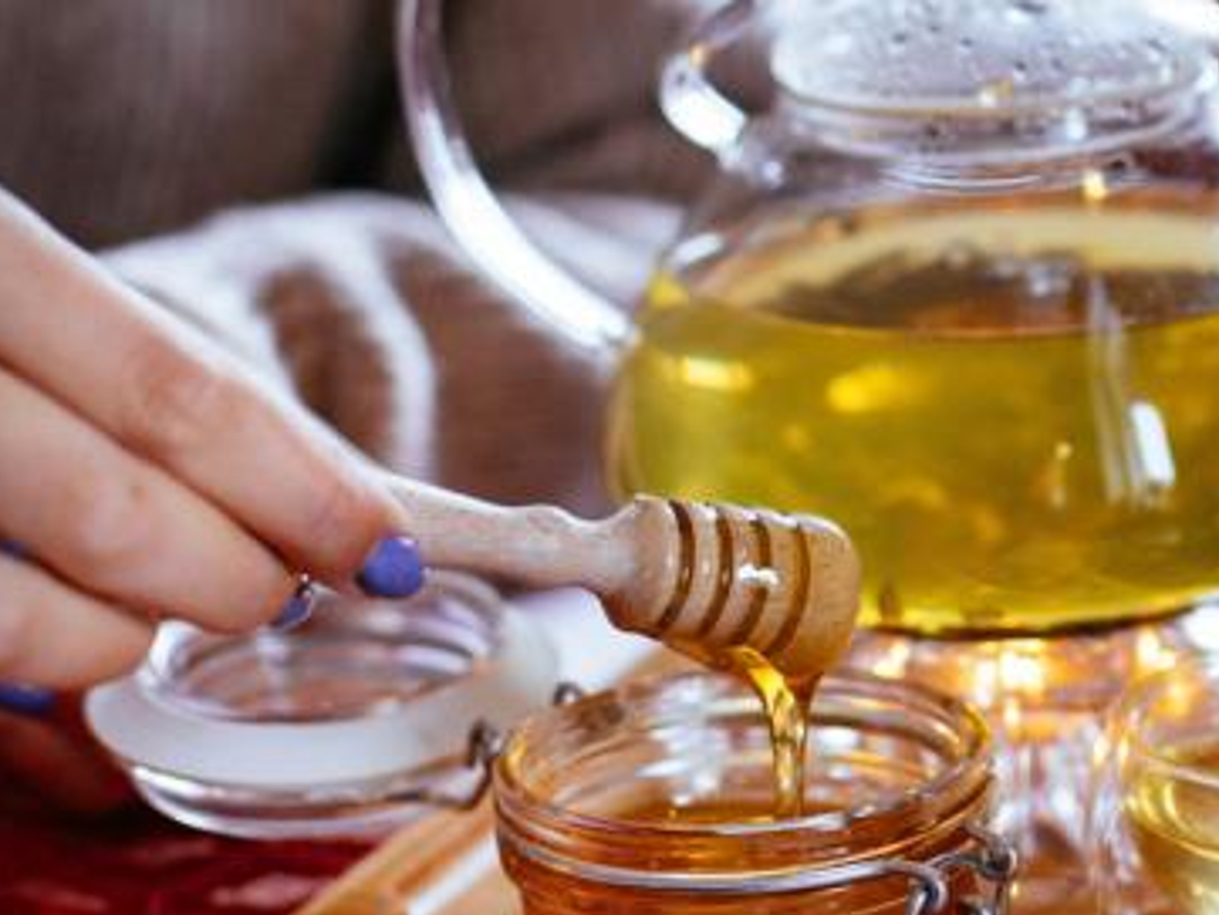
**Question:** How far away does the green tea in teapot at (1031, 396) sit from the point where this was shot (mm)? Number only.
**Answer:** 794

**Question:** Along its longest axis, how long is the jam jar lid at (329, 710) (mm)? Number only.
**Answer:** 83

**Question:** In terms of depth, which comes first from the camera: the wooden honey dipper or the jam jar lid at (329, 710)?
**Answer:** wooden honey dipper

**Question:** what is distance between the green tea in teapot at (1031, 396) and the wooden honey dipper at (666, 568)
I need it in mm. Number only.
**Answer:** 99

